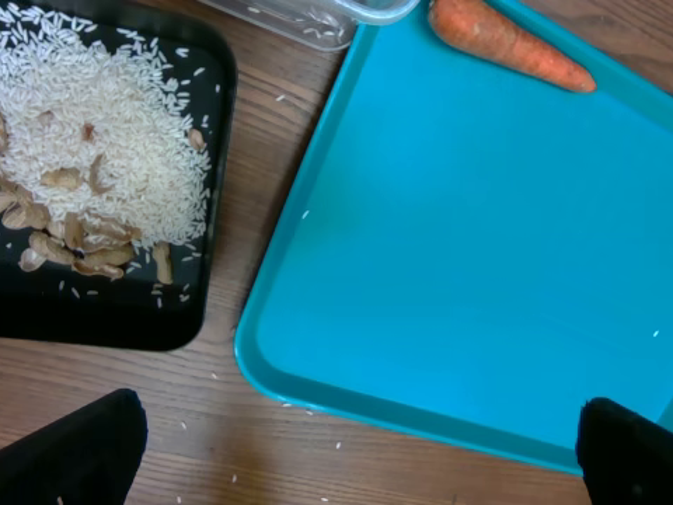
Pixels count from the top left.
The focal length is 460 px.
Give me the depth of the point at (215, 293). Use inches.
12.4
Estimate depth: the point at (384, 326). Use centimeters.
33.5
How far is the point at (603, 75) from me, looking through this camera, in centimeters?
29.1
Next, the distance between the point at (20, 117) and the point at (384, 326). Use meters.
0.259
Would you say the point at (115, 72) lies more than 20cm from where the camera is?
Yes.
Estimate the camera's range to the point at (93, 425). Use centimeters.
8.0
